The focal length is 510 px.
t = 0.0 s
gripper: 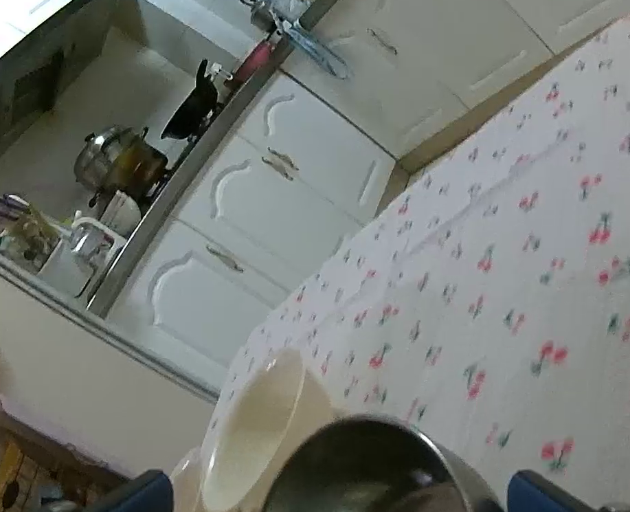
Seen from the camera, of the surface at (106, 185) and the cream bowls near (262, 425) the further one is the surface at (106, 185).
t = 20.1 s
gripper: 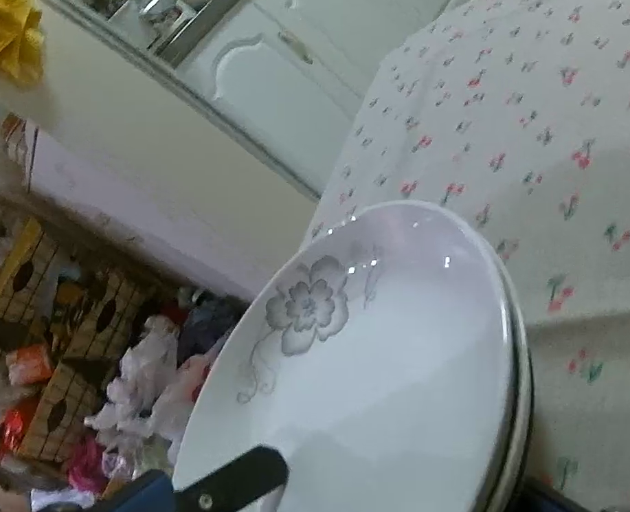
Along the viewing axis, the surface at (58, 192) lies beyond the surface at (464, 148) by 79 cm.
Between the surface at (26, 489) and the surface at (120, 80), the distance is 103 cm.
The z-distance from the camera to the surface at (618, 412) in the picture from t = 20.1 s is 13 cm.
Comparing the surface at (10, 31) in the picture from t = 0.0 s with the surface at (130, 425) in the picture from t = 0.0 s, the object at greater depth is the surface at (10, 31) in the picture from t = 0.0 s.
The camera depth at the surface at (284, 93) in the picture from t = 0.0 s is 175 cm.
